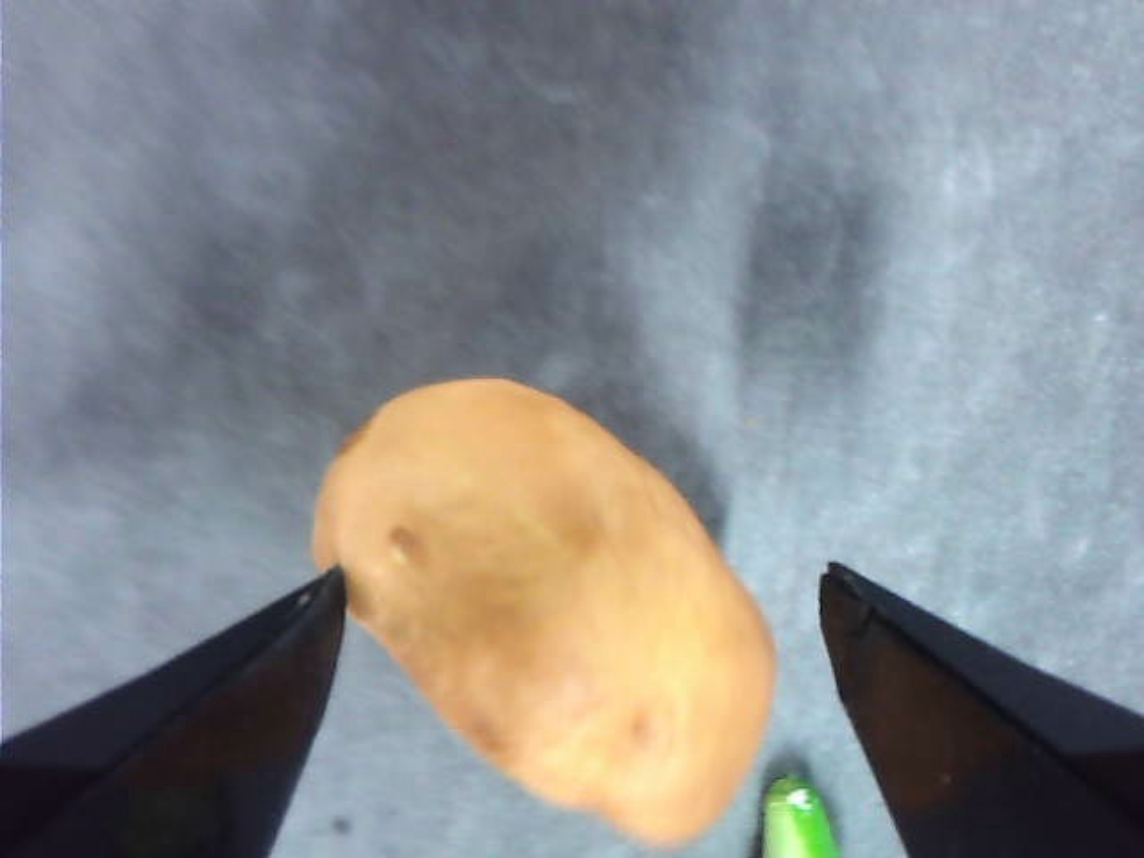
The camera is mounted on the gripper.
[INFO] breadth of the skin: 56 mm
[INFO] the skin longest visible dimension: 97 mm
